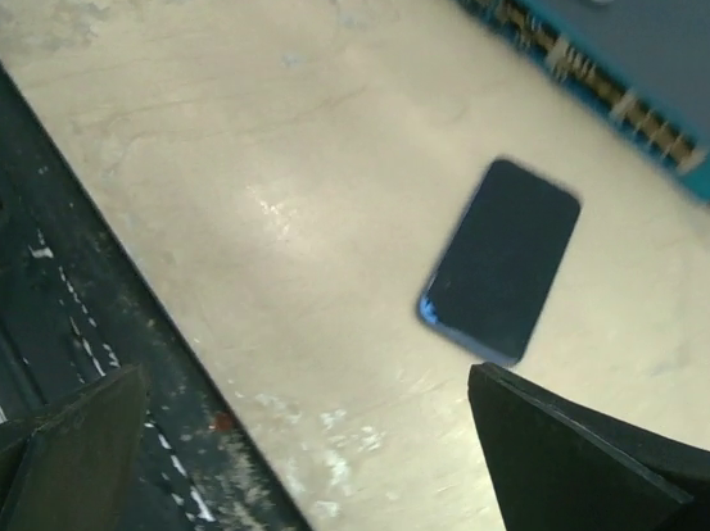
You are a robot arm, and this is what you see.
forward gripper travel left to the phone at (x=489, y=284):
14.5cm.
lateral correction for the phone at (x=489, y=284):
Right.
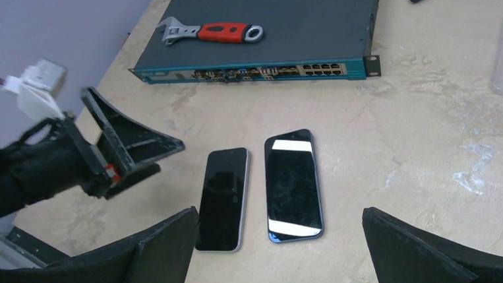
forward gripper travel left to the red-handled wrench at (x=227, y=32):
38.3cm.
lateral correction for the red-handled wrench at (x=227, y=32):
Left.
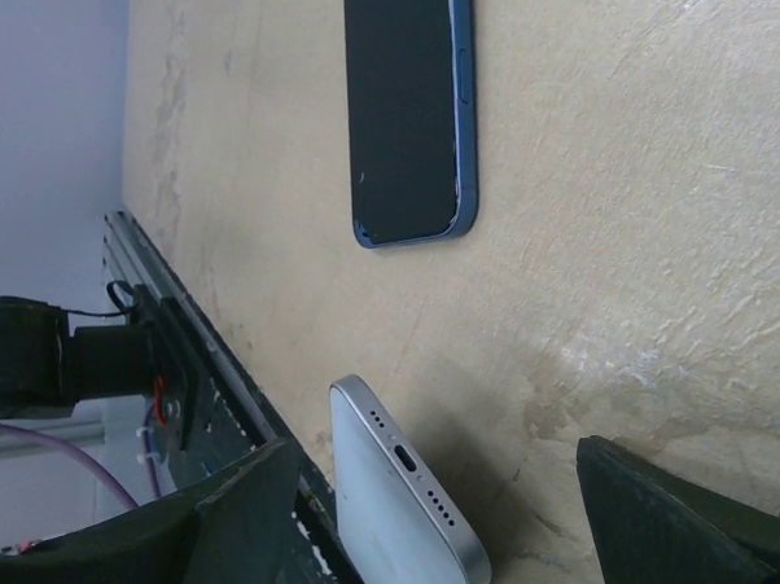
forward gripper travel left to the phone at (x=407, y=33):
12.6cm.
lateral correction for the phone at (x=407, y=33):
Left.
